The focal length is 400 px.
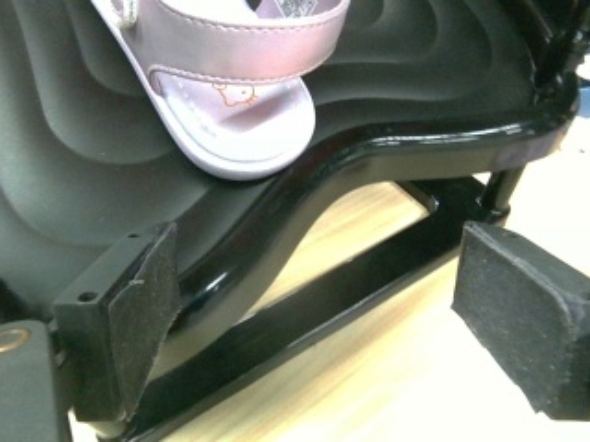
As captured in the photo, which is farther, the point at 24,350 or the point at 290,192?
the point at 290,192

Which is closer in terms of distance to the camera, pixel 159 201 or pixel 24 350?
pixel 24 350

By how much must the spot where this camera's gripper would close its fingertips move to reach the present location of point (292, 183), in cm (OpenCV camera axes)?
(-0.6, -2.1, 2.6)

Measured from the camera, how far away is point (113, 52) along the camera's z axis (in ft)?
0.500

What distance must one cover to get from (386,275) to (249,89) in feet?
0.452

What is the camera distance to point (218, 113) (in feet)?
0.446

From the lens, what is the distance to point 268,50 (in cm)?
10.0

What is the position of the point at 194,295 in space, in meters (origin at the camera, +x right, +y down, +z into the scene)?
(-0.030, 0.022, 0.117)

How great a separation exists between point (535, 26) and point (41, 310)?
0.799ft

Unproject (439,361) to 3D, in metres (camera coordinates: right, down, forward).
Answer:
(0.075, 0.073, 0.209)

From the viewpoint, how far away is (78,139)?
0.460 ft

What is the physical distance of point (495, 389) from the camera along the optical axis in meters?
0.200

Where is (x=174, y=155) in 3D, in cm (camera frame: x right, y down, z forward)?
(-4.4, -2.4, 14.2)

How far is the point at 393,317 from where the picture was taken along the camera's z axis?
0.742 ft

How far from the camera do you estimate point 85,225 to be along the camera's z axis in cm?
13.3

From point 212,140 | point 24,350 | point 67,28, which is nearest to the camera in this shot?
point 24,350

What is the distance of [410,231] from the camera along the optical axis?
0.254 m

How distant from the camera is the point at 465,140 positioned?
16.2 cm

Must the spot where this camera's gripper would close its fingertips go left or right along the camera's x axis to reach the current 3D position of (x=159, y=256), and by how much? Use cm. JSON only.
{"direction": "left", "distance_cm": 3.4}

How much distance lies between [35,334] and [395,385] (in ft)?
0.589

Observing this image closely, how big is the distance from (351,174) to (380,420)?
12.0 cm

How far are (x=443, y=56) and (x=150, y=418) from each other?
0.220 meters

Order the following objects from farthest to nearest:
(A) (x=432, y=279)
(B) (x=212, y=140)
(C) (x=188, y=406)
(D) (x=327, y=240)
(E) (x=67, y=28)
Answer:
1. (D) (x=327, y=240)
2. (A) (x=432, y=279)
3. (C) (x=188, y=406)
4. (E) (x=67, y=28)
5. (B) (x=212, y=140)

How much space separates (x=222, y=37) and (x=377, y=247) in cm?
17.3

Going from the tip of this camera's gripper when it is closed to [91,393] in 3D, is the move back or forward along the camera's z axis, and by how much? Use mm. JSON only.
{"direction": "back", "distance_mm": 48}

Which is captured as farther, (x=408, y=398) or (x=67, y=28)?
(x=408, y=398)

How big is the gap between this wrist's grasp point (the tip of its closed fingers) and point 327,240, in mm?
149
